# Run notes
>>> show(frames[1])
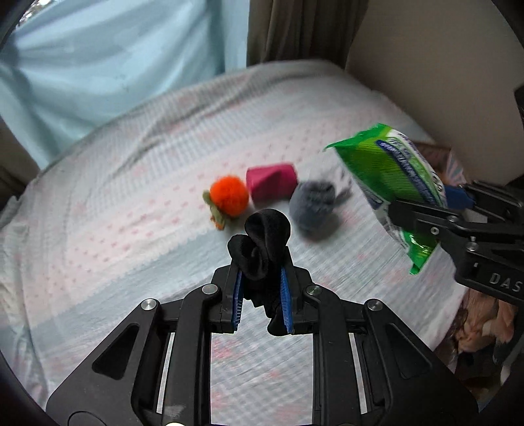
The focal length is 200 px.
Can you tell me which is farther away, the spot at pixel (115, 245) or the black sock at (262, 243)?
the spot at pixel (115, 245)
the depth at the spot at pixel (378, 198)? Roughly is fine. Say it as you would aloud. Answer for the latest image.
twelve centimetres
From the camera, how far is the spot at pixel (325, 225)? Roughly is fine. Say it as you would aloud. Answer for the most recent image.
thirty-eight centimetres
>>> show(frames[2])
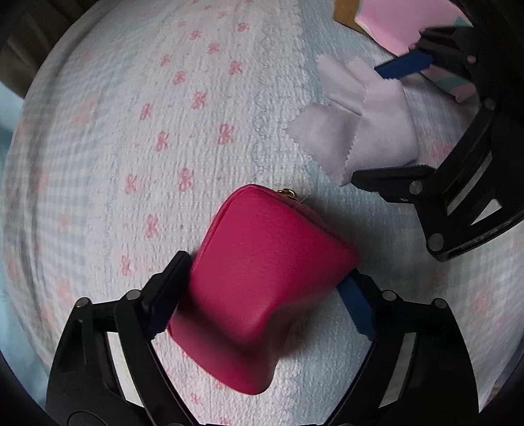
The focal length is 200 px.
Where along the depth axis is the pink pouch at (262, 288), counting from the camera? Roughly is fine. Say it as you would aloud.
six centimetres
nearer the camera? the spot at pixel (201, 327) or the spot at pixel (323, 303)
the spot at pixel (201, 327)
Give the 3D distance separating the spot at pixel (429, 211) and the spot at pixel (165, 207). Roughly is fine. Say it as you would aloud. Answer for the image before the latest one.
forty-two centimetres
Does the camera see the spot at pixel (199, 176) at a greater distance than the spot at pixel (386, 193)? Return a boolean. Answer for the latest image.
true
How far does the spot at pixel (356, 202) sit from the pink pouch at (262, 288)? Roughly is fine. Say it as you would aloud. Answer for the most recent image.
seven centimetres
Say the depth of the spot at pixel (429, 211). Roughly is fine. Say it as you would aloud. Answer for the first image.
nine centimetres
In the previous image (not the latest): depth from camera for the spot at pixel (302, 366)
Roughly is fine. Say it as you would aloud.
twenty-four centimetres
